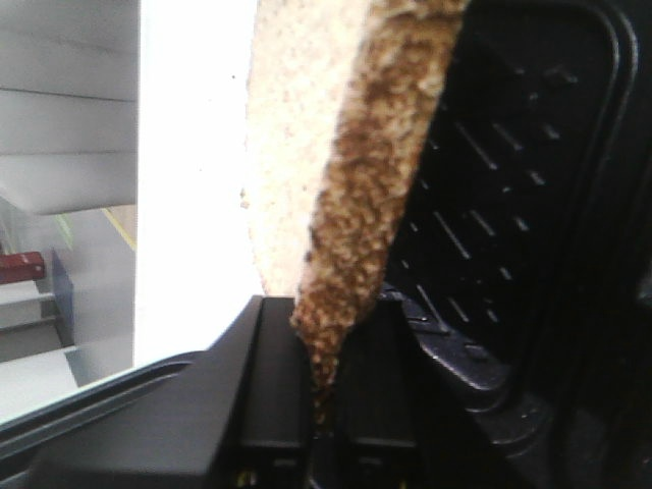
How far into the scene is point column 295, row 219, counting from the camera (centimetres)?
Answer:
The distance from the camera to point column 295, row 219 is 13.4 centimetres.
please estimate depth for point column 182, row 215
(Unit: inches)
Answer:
Looking through the camera, point column 182, row 215 is about 18.0 inches away.
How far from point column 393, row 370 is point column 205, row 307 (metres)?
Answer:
Measured point to point, point column 205, row 307 and point column 393, row 370 are 0.365 metres apart.
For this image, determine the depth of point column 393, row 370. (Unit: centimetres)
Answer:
Looking through the camera, point column 393, row 370 is about 8.7 centimetres away.
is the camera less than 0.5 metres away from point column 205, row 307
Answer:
Yes
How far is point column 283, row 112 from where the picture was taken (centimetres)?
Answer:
Looking through the camera, point column 283, row 112 is about 15.3 centimetres away.
